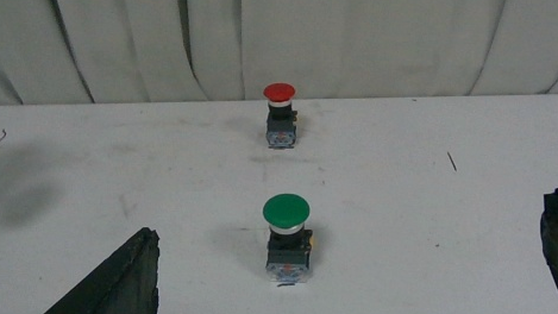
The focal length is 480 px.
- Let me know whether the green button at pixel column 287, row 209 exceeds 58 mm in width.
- nope
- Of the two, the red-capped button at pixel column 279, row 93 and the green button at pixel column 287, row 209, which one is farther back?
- the red-capped button
